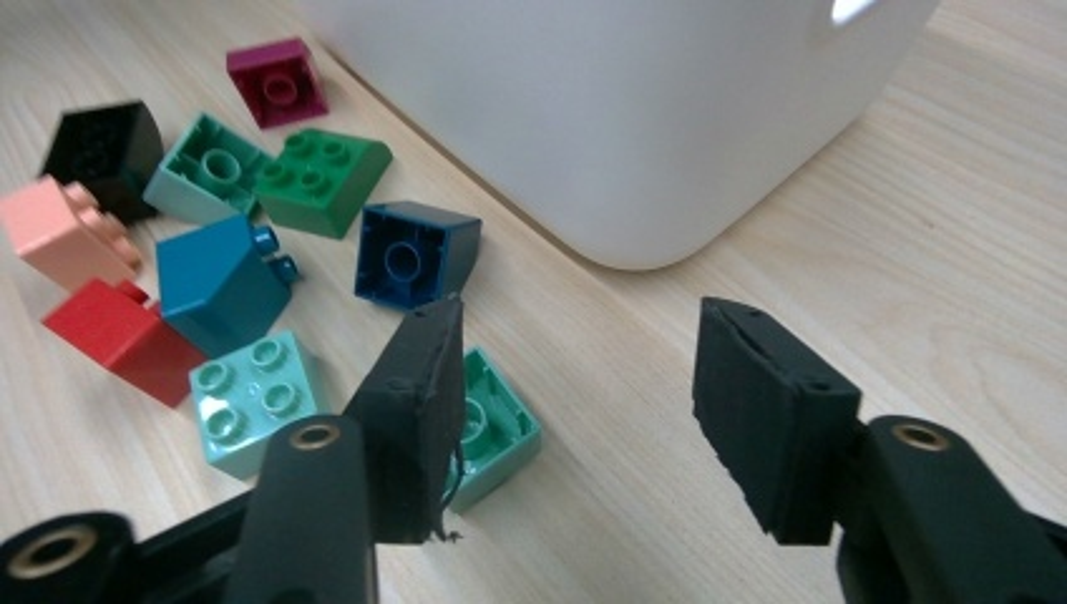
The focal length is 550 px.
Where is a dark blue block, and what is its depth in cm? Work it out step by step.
Location: (421, 240)
Edge pixels: (361, 249), (474, 262)
Apparent span = √((474 − 361)² + (262 − 249)²) = 114 px
Real span ≈ 3.8 cm
Distance from the camera = focal length × real span ÷ apparent span = 550 × 3.8 ÷ 114 = 18.3 cm
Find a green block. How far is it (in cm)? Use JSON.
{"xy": [315, 182], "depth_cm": 20.0}
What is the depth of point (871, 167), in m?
0.220
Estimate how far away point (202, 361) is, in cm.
17.7
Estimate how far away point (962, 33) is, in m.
0.265
